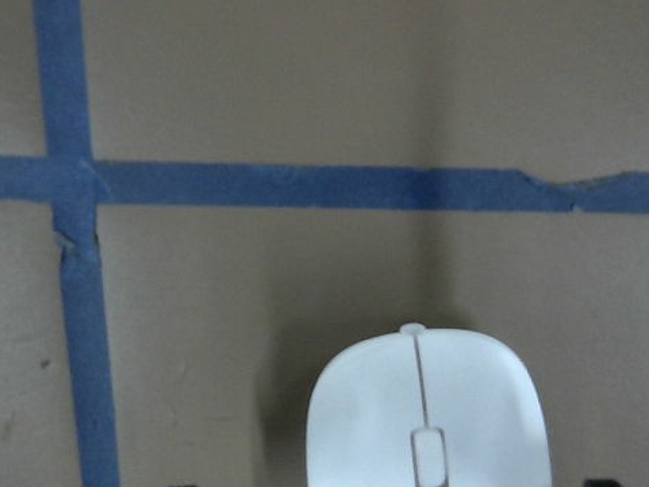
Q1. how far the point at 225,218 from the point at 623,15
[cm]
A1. Around 10.0 cm

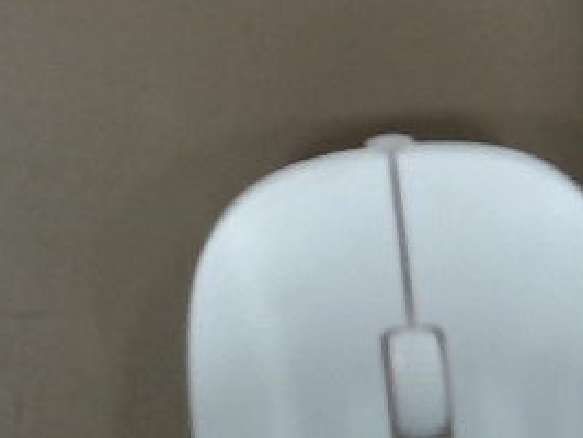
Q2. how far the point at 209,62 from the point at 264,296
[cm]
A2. Around 3.1 cm

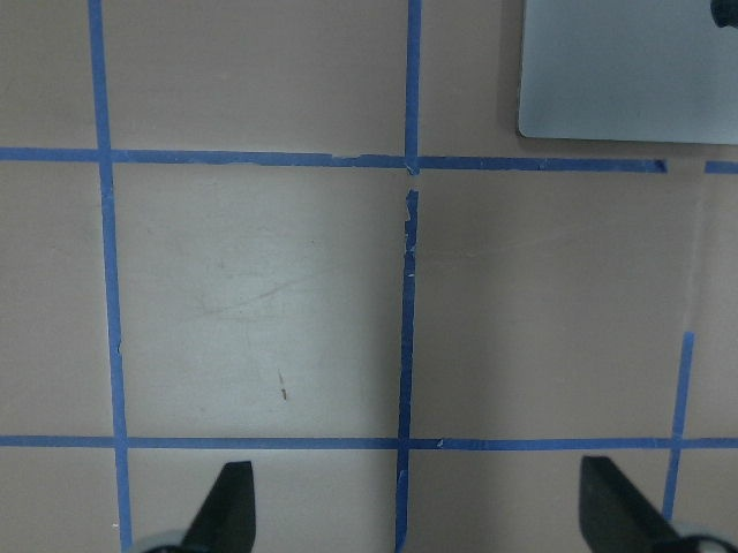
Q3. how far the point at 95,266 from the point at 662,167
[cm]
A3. Around 46.7 cm

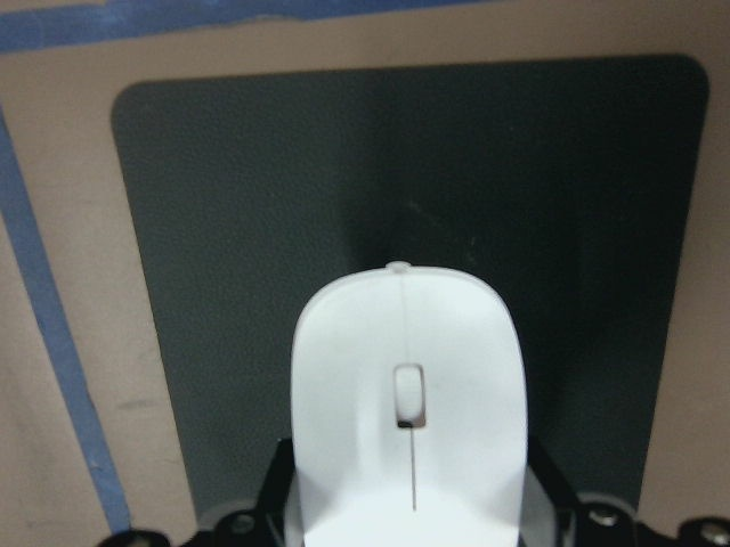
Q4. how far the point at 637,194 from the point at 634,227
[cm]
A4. Around 1.0 cm

